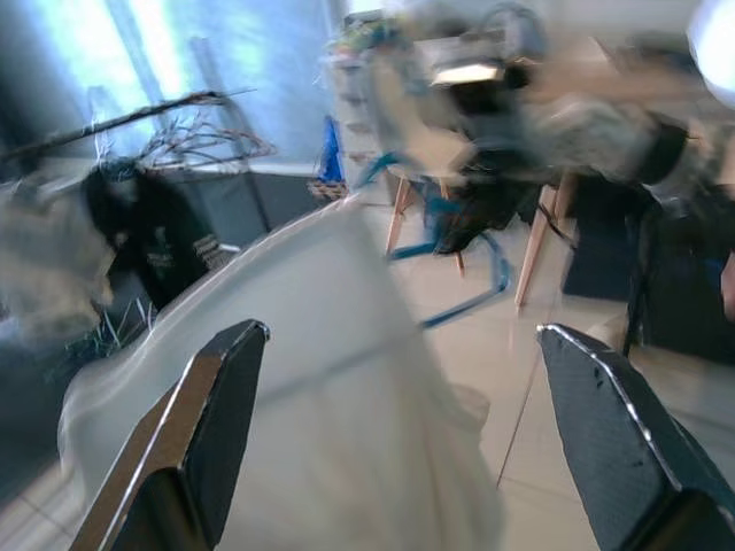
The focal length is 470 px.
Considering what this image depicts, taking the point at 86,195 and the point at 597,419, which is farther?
the point at 86,195

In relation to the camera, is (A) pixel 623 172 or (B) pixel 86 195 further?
(B) pixel 86 195

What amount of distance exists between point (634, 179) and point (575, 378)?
1.192ft

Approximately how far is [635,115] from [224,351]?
39.3 cm

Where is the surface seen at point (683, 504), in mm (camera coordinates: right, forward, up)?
(41, 62, -31)

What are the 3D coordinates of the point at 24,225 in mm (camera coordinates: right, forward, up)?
(-705, 940, 92)

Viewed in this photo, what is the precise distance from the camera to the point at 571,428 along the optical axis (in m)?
0.094

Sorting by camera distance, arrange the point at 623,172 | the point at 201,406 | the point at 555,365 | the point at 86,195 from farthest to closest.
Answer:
the point at 86,195 → the point at 623,172 → the point at 555,365 → the point at 201,406

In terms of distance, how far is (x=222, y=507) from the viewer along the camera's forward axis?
0.080 meters

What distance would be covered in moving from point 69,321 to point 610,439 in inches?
41.32

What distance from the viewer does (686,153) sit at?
0.374 m

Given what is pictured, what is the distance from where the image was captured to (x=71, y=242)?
3.198ft

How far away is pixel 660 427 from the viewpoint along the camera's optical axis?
6.9cm

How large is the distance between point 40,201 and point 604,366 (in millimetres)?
1156

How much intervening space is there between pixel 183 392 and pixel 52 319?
98.3cm

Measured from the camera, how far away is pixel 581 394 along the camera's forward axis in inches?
3.50

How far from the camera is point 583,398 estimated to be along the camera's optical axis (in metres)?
0.088

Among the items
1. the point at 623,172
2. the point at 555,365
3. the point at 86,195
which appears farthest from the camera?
the point at 86,195

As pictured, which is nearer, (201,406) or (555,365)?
(201,406)

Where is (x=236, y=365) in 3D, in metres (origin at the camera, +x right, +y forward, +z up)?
(-0.025, 0.086, -0.017)

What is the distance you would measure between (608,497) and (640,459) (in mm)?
13

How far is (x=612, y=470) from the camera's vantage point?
7.7 cm

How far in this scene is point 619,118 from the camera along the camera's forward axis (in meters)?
0.366
